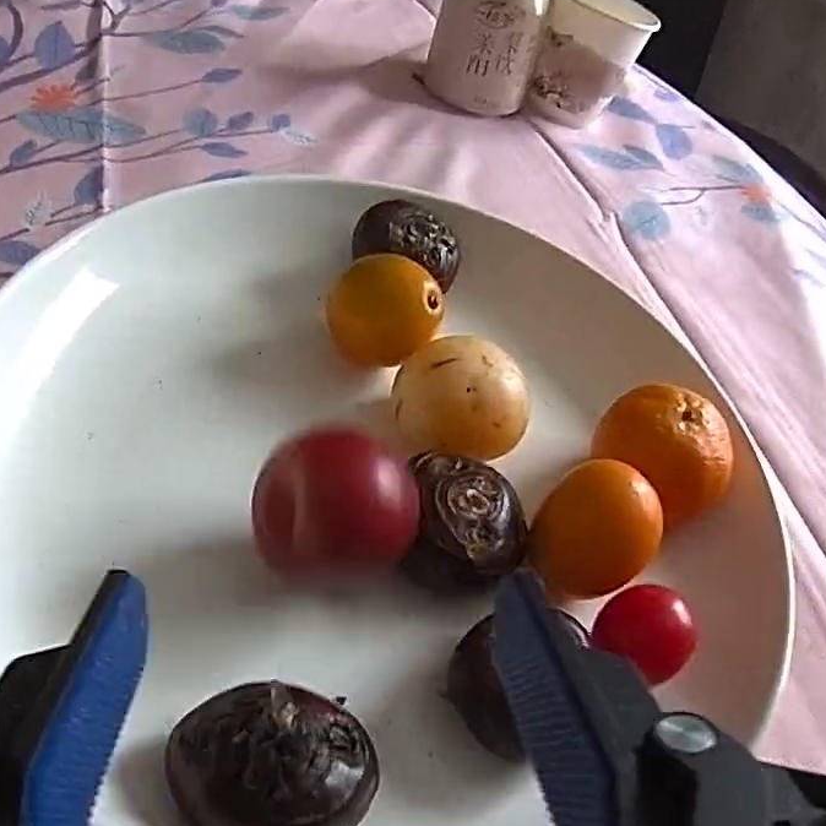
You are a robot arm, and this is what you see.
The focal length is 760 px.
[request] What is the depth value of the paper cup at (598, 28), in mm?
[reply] 384
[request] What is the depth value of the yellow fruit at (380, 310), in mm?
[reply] 233
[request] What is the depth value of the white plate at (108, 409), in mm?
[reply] 224
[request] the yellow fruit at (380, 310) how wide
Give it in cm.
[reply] 3.8
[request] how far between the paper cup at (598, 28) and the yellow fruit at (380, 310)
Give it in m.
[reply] 0.285
